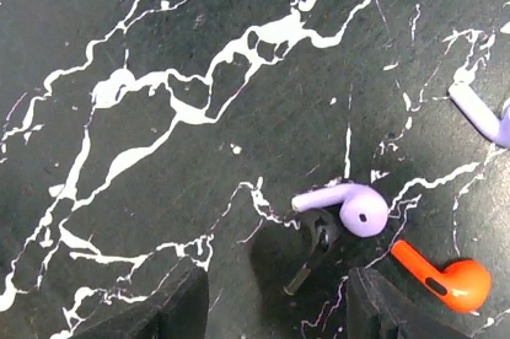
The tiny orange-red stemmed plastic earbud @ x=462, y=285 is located 2.3 inches from the end effector's fingertips.
